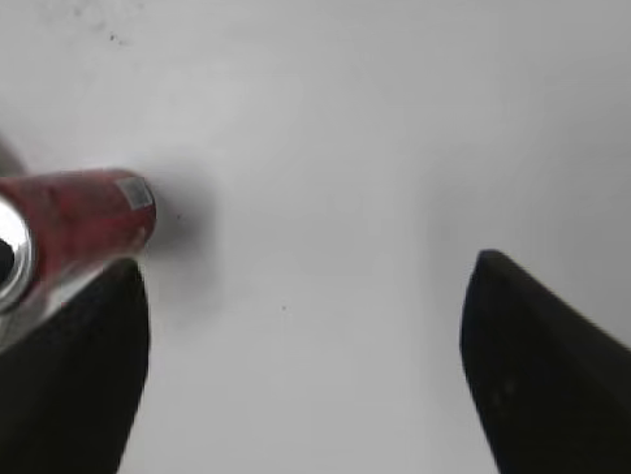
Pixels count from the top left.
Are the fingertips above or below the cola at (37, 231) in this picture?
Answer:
Below
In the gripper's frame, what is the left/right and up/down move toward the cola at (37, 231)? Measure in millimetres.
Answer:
Left by 103mm; down by 51mm
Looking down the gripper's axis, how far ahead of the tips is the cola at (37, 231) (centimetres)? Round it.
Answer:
12cm
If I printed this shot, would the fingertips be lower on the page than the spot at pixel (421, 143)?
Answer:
Yes
